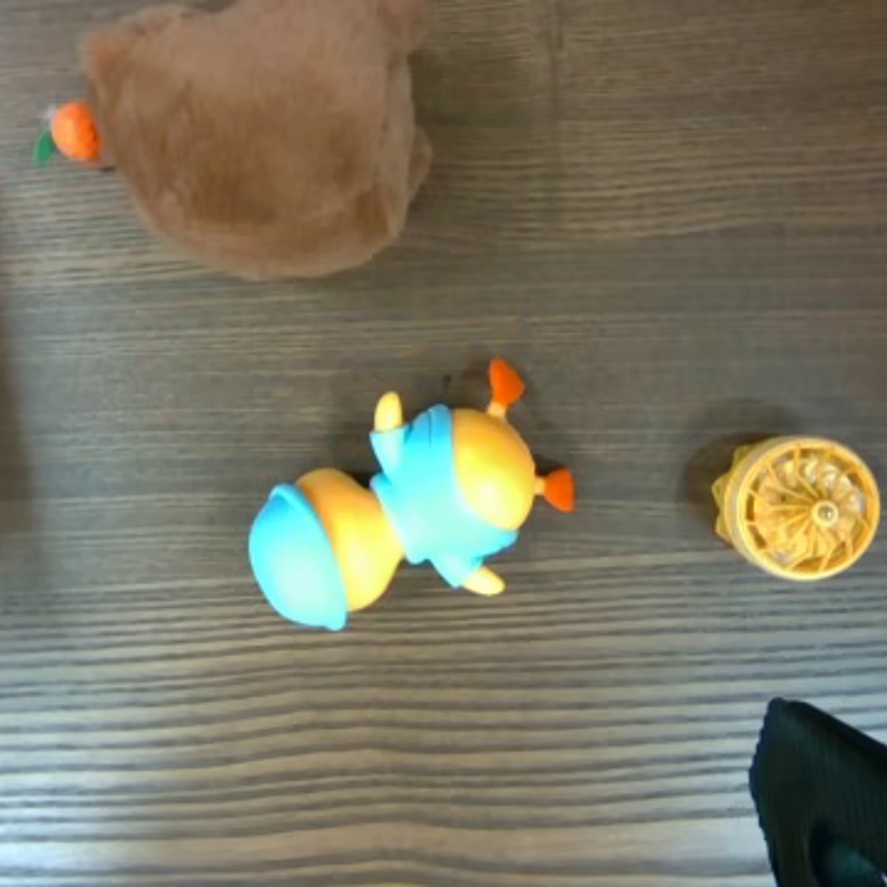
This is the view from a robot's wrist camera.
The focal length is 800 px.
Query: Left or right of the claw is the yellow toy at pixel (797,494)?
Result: Right
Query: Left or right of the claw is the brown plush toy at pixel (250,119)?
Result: Left
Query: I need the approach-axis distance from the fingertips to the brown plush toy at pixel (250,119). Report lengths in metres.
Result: 0.162 m
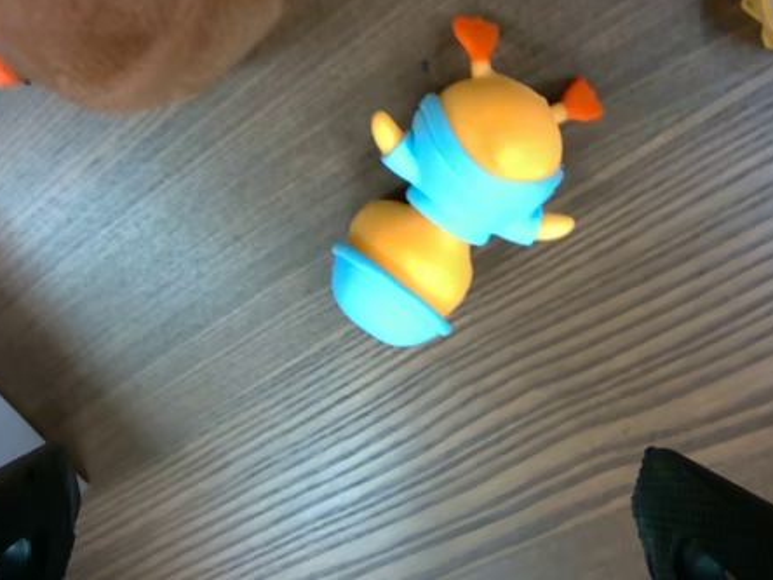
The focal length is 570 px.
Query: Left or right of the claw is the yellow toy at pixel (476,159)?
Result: Right
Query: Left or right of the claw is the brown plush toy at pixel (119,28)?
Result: Left
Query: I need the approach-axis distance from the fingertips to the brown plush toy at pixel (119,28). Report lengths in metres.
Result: 0.084 m
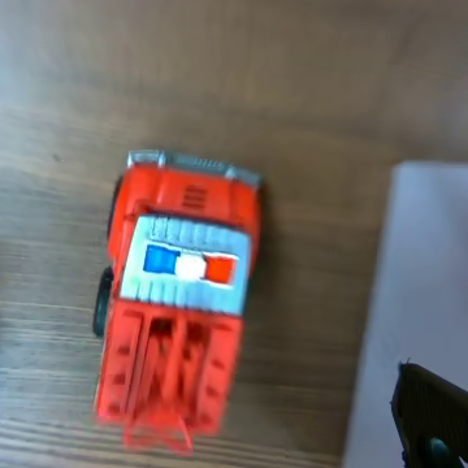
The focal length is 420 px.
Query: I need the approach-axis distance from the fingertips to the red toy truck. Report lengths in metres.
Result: 0.058 m
